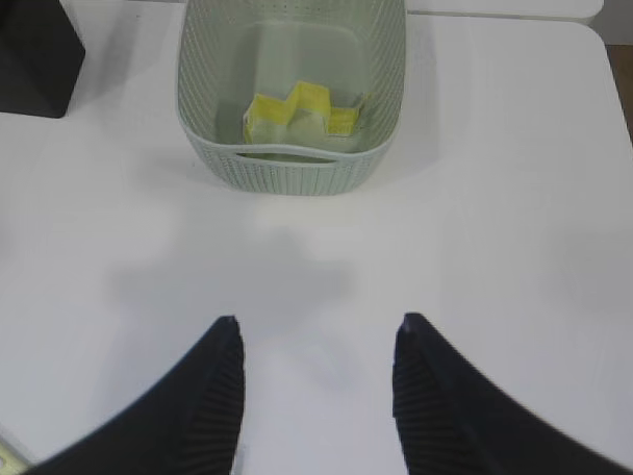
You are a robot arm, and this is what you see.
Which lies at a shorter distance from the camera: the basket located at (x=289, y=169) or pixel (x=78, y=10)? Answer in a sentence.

Pretty sure it's the basket located at (x=289, y=169).

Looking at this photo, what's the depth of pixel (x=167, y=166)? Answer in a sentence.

Pixel (x=167, y=166) sits about 41.6 centimetres away.

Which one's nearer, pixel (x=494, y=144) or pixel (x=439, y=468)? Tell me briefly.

Pixel (x=439, y=468).

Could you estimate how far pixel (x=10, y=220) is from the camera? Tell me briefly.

39.5 centimetres or so.

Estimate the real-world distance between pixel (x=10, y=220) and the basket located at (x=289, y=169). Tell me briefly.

Best guess: 22.4 centimetres.

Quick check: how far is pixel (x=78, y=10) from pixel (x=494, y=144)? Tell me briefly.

About 39.5 centimetres.

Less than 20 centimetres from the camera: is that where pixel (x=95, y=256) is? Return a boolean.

False

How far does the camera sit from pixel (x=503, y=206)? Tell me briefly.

Depth: 41.6 centimetres.

